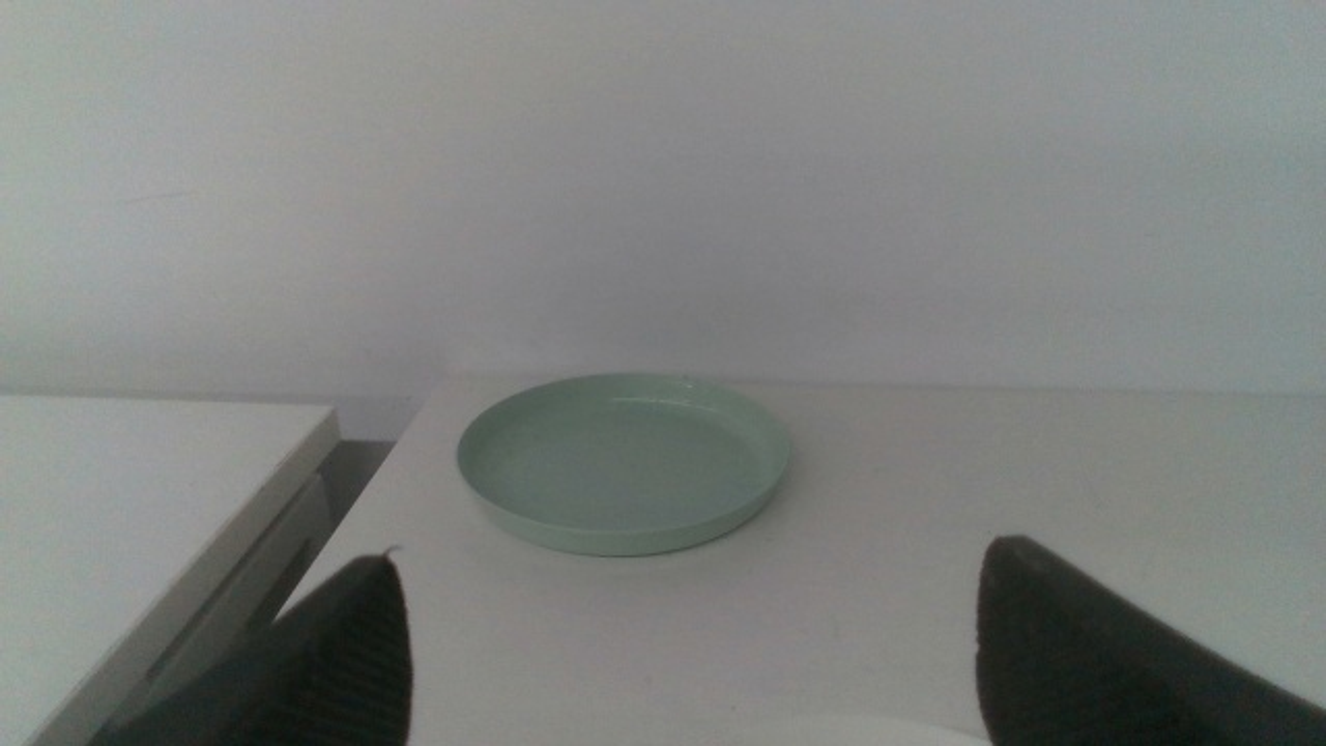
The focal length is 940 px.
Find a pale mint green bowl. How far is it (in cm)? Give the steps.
Location: (624, 465)
Edge pixels: (458, 465), (786, 465)
Size in pixels = 786 - 458 = 328 px
Actual size ≈ 18.3 cm
Depth = focal length · actual size / size in pixels = 940 · 18.3 / 328 = 52.4 cm
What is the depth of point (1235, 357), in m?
0.625
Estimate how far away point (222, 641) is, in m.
0.478
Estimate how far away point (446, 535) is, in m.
0.482
